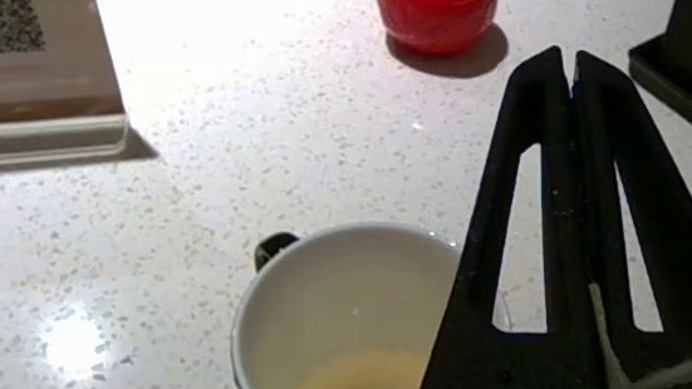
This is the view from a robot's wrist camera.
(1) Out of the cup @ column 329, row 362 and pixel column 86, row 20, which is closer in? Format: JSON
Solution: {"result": "cup @ column 329, row 362"}
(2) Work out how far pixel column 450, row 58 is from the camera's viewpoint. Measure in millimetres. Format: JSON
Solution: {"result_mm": 526}
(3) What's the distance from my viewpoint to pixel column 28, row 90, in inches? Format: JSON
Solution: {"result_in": 18.4}
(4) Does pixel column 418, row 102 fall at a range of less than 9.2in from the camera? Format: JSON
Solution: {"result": false}
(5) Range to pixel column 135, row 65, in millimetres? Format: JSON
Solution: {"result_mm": 525}
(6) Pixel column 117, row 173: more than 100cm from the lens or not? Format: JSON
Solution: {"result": false}
